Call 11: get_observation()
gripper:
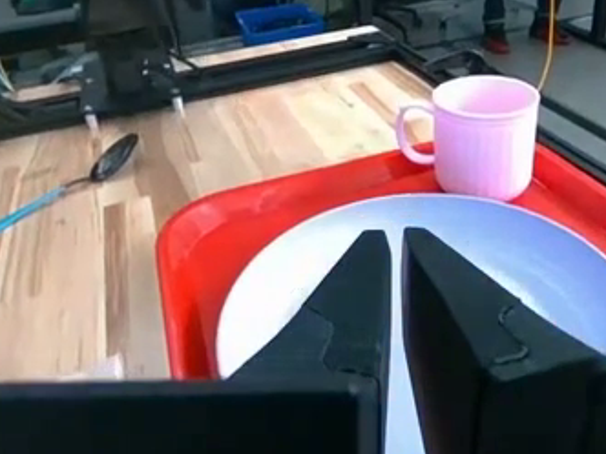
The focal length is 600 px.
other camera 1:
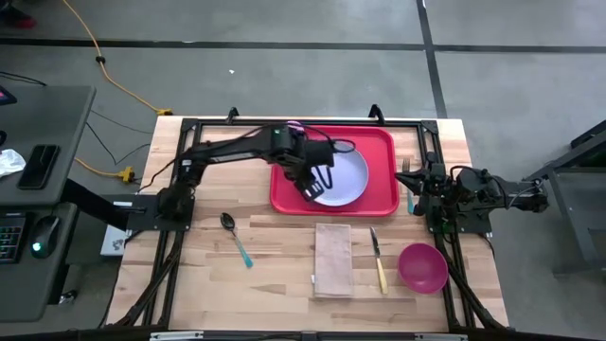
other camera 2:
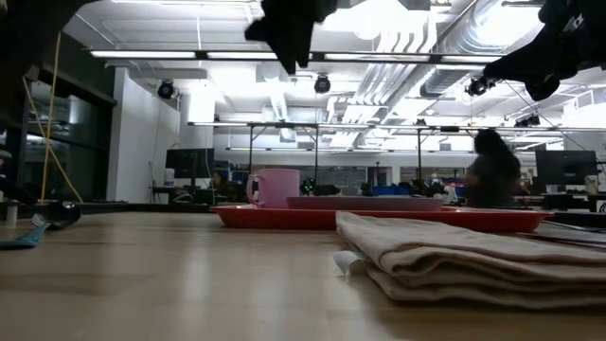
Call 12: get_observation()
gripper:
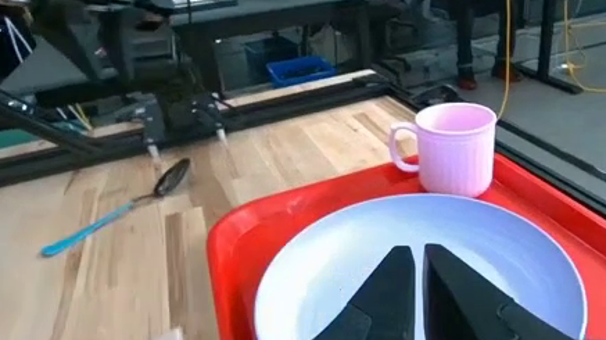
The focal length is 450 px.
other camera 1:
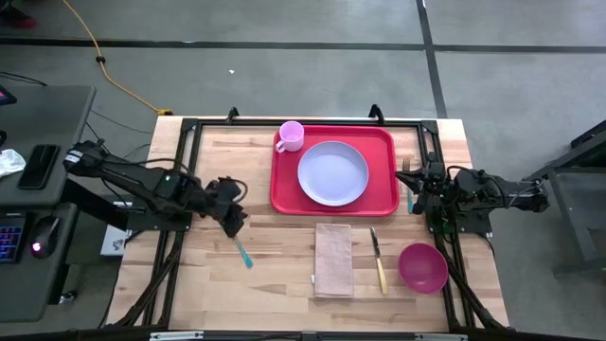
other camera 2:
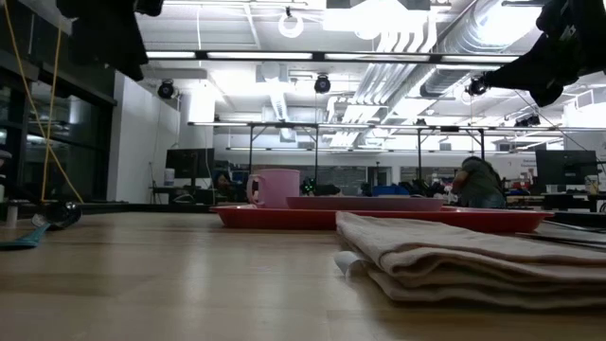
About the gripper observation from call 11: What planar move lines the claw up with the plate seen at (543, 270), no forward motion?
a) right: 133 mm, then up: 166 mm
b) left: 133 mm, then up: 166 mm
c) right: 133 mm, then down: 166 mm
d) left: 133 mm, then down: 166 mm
c
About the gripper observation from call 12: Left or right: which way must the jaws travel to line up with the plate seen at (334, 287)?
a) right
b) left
b
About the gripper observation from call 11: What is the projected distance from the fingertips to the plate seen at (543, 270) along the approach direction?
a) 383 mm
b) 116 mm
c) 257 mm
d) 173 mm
c
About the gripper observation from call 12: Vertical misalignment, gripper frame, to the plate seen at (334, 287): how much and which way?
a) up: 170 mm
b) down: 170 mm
b
